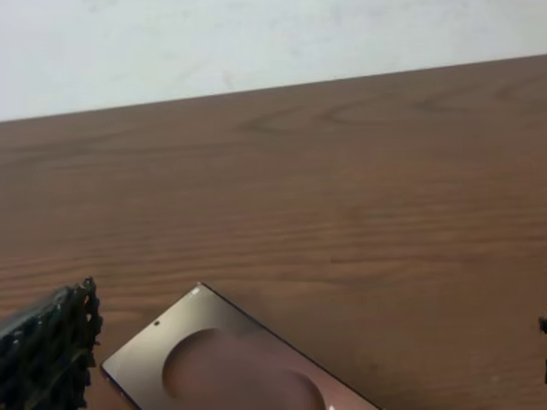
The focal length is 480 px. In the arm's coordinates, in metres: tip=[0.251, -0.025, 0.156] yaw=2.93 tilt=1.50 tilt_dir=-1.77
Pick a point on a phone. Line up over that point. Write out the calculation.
Phone: at (205, 360)
Going straight down, the gripper lands: below the image
Gap right in the image ≈ -0.086 m
Gap up in the image ≈ 0.107 m
Image right, in the arm's axes = (cos(yaw), sin(yaw)) = (cos(2.93), sin(2.93)) = (-0.978, 0.210)
Image up, in the arm's axes = (-sin(yaw), cos(yaw)) = (-0.210, -0.978)
Move = gap right · image right + gap up · image up = -0.086 · (-0.978, 0.210) + 0.107 · (-0.210, -0.978) = (0.062, -0.123) m
New position = tip + move = (0.251, -0.025) + (0.062, -0.123) = (0.313, -0.148) m
Distance to move = √(0.062² + (-0.123)²) = 0.138 m
Lined up before the move (within 0.02 m)? 0.138 ≥ 0.02, so no
